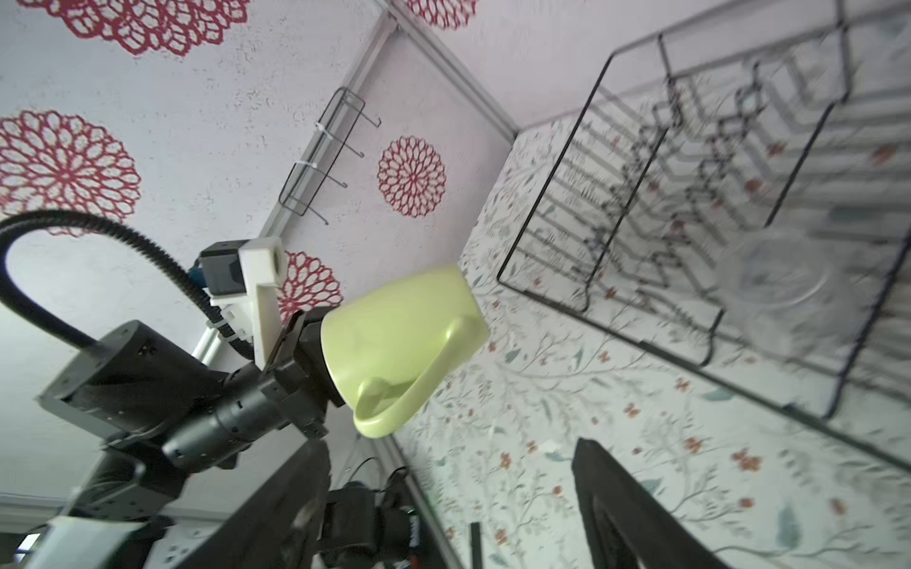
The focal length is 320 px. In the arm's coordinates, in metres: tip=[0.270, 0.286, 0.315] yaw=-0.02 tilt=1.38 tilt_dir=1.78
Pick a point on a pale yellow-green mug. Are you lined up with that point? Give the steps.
Pale yellow-green mug: pixel (396, 338)
Where the gripper would land if lowered vertically: (767, 554)
Offset right in the picture: about -0.071 m
Offset up in the picture: about 0.088 m
Picture right, in the arm's axes = (cos(yaw), sin(yaw)) = (cos(-0.02), sin(-0.02)) = (1.000, -0.020)
Picture up, in the arm's axes = (-sin(yaw), cos(yaw)) = (0.020, 1.000)
Move = offset right * picture right + offset up * picture up = -0.071 * (1.000, -0.020) + 0.088 * (0.020, 1.000) = (-0.069, 0.089) m
Goal = tip + move = (0.270, 0.286) + (-0.069, 0.089) = (0.201, 0.375) m
Length of the move = sqrt((-0.069)^2 + 0.089^2) = 0.113 m
Lined up (within 0.02 m)? 0.113 >= 0.02, so no
